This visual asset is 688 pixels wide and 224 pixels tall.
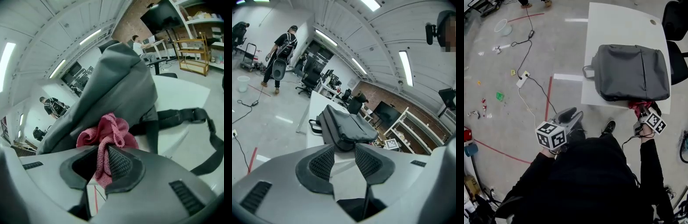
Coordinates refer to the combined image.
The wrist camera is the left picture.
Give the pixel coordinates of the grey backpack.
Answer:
(109, 87)

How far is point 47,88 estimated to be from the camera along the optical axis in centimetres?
234.3

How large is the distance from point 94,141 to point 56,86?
4.79m

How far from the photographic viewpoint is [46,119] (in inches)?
107.08

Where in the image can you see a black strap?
(183, 116)

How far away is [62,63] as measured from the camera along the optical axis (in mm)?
2186

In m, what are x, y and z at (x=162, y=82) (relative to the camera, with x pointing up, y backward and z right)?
(0.100, -0.189, 0.176)

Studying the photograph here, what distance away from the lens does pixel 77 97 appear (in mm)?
4756

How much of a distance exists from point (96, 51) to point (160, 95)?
5546mm

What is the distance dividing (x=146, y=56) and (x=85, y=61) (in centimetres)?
403.5

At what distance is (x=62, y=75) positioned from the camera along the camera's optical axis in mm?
3837

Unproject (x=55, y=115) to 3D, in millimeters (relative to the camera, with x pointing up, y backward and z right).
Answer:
(-100, -1469, -1598)

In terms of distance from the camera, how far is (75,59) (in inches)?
129.26

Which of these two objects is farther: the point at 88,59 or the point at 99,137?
the point at 88,59

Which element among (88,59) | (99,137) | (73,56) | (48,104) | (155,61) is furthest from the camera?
(88,59)

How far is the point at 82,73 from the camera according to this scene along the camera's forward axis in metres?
4.22

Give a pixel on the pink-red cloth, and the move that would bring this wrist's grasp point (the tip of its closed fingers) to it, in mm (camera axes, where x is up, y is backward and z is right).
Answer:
[107, 131], offset (19, -3, 14)

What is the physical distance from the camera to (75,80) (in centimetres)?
434.8

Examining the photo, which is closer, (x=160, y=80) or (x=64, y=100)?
(x=160, y=80)

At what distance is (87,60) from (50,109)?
4346mm
